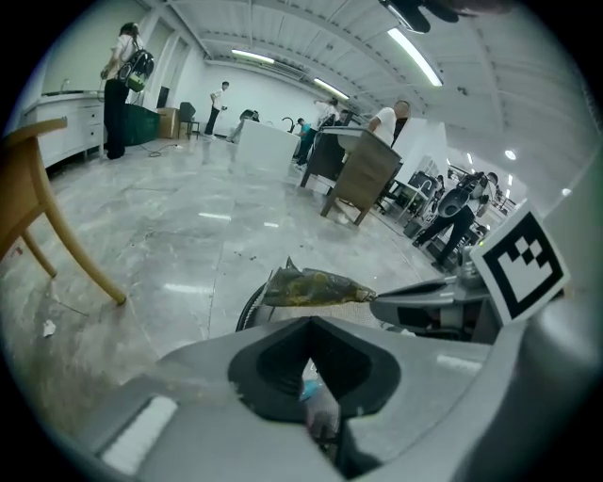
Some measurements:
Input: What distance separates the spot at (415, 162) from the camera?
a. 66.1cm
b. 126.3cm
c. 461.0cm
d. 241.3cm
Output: d
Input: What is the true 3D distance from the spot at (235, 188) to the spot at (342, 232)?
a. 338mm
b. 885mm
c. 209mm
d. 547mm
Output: b
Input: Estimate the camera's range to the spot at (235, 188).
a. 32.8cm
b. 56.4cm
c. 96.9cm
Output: c
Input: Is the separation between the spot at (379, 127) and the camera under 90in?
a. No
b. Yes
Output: b
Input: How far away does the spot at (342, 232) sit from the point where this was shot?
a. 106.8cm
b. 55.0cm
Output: a
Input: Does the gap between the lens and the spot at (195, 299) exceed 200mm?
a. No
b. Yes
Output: b
